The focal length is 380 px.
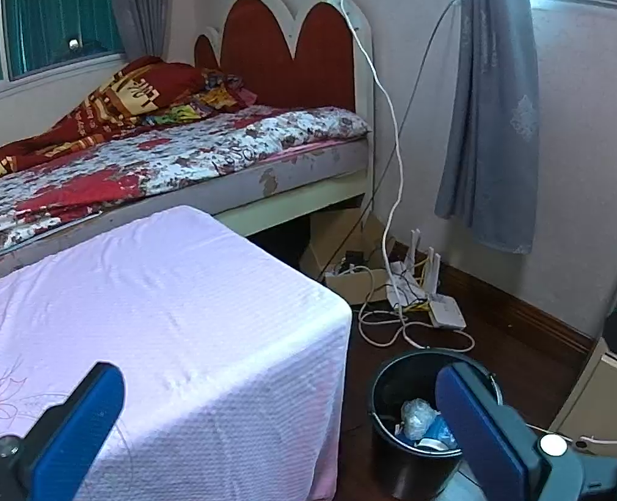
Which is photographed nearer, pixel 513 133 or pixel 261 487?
pixel 261 487

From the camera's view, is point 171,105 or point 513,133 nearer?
point 513,133

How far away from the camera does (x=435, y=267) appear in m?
1.136

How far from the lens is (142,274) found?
590mm

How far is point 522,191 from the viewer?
79.1 centimetres

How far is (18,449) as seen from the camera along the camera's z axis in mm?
59

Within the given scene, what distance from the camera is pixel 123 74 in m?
1.652

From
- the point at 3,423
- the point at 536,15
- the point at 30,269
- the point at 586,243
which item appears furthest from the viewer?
the point at 586,243

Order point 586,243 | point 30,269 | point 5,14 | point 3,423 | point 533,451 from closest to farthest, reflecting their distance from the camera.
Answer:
point 533,451, point 3,423, point 30,269, point 586,243, point 5,14

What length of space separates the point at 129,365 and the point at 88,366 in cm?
6.2

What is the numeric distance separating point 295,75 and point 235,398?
1367 mm

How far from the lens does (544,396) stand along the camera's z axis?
81.2 cm

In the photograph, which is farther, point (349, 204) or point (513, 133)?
point (349, 204)

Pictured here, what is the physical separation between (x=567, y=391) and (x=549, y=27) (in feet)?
3.178

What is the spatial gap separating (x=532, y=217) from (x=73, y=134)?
72.47 inches

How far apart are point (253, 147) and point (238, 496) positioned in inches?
34.14

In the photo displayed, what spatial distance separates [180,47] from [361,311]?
1973 millimetres

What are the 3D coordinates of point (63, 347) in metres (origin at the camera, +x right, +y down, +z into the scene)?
(-0.338, 0.135, 0.426)

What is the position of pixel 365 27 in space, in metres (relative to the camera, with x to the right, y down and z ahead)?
(0.208, -0.763, 1.112)

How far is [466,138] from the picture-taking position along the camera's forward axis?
35.09 inches

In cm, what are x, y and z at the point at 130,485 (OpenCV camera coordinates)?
(-19.7, 26.8, 32.7)

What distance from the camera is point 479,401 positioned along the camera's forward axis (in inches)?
3.46

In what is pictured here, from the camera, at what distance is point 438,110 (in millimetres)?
1076
